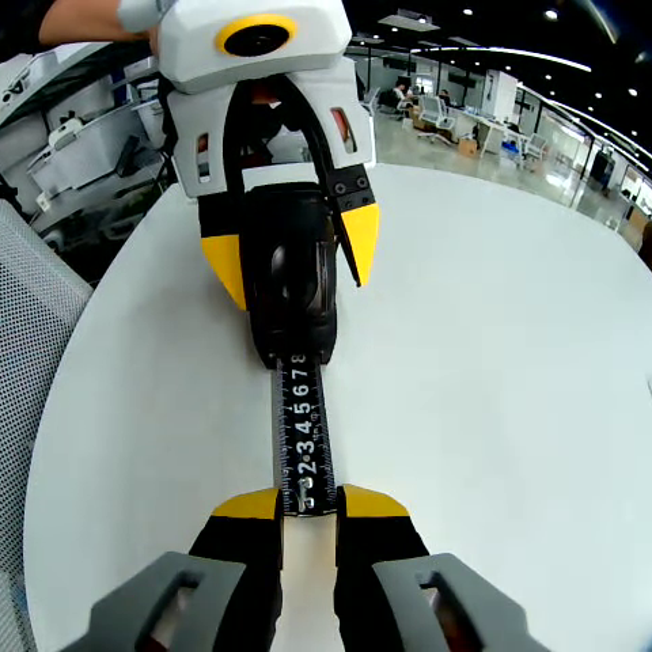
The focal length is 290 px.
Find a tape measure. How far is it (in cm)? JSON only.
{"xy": [306, 478], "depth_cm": 11.1}
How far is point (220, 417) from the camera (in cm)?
15.1
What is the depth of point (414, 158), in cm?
260.0
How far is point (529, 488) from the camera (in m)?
0.114
